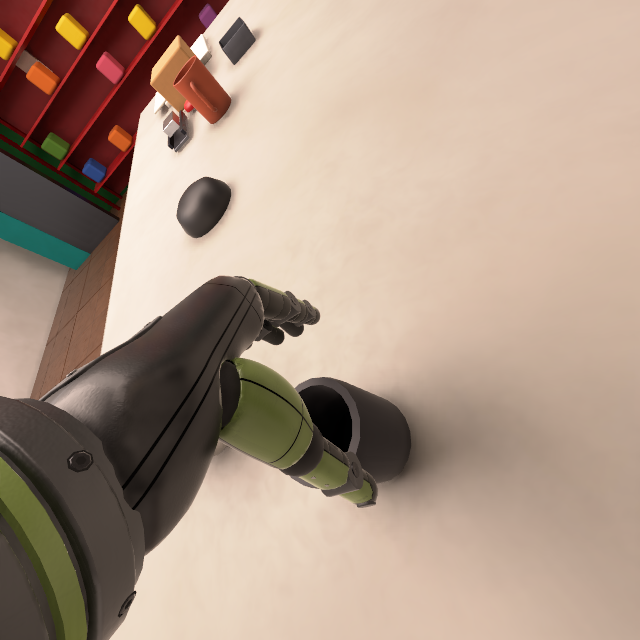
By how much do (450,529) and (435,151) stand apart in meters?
0.414

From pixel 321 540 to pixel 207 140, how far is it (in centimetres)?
104.4

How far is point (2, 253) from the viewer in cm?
415.4

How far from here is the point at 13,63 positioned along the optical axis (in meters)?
3.150

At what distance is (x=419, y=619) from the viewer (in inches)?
8.75

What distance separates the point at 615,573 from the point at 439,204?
13.32 inches

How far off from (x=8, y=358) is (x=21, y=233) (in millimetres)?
1671

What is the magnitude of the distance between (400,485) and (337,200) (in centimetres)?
38.6

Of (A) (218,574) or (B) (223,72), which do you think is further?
(B) (223,72)

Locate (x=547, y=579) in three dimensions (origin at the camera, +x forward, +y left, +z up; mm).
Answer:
(194, -149, -170)

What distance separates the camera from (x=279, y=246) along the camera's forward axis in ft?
1.629

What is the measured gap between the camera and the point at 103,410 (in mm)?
65

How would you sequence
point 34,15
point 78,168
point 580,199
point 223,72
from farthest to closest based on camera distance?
point 78,168, point 34,15, point 223,72, point 580,199

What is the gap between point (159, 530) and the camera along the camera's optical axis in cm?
6.8

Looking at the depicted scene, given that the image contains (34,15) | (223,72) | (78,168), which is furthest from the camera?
(78,168)

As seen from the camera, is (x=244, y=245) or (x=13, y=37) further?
(x=13, y=37)

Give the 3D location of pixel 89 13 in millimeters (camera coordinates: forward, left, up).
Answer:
(3190, 2483, 3302)

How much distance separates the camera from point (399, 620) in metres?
0.229

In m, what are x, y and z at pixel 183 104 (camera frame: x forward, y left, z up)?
(1.202, 0.554, 0.875)

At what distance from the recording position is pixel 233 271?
0.548 metres

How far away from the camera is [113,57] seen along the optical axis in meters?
3.487

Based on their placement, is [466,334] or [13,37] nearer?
[466,334]

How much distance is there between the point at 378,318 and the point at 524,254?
15.1cm
